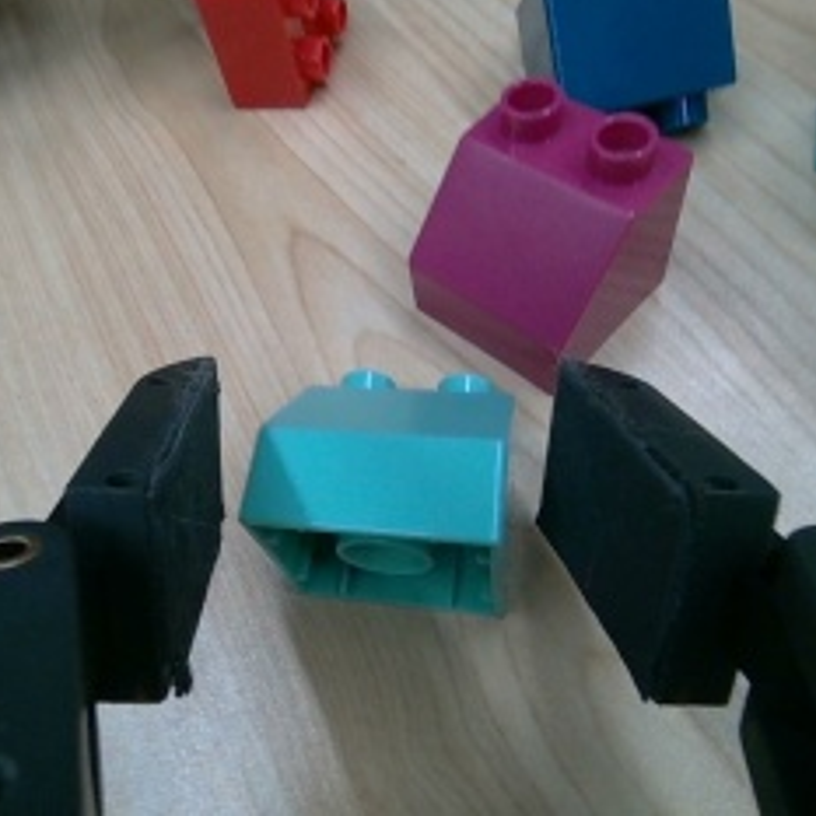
If this shot were displayed unmirrored, unlike a selfie preview, is the teal block at (372, 495) on the right or left of the magenta block at (541, 257)? Format: JSON -> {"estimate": "left"}
If a line-scan sensor read this frame column by column starting from the right edge, which would it capture first, the magenta block at (541, 257) or the teal block at (372, 495)? Format: JSON -> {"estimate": "the magenta block"}
